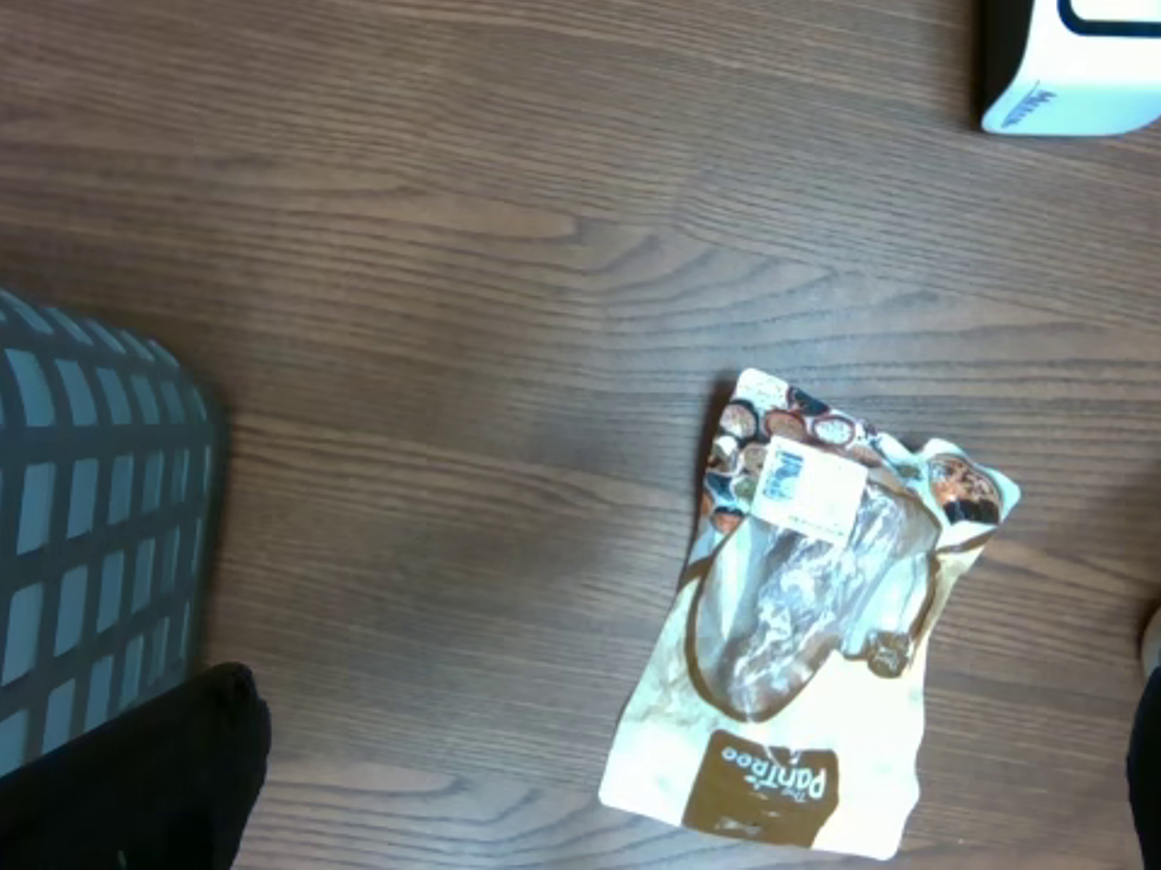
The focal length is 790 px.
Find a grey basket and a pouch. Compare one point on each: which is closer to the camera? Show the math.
Grey basket: pixel (30, 580), depth ≈ 22.0 cm
Pouch: pixel (818, 592), depth ≈ 37.8 cm
Compare the depths: 22.0 < 37.8
Closer to the camera: grey basket
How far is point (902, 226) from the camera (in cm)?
39.9
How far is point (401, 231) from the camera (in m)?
0.38
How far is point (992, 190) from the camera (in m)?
0.40
